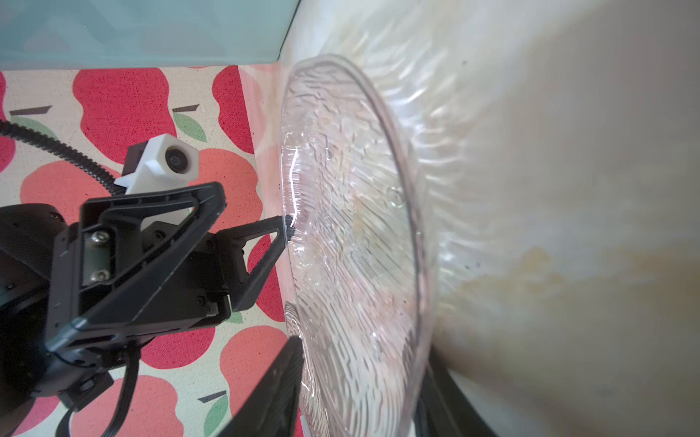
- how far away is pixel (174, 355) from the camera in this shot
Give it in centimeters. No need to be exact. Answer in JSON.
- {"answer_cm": 43}
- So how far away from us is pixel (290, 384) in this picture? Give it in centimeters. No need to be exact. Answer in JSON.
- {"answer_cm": 8}
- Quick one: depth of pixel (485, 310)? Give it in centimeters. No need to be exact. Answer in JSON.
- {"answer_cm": 7}
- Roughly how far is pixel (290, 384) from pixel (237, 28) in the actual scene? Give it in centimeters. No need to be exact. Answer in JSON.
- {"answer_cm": 17}
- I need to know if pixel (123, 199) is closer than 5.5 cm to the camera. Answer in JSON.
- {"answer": false}
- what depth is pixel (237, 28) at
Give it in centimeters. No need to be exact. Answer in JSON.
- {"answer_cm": 14}
